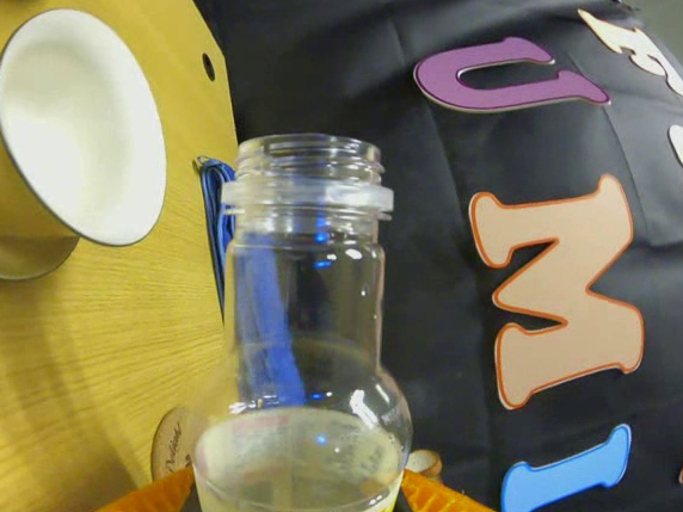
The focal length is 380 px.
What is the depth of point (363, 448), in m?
0.082
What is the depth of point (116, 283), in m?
0.222
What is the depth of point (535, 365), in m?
0.498
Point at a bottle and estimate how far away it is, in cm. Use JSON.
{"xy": [299, 408], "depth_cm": 8.2}
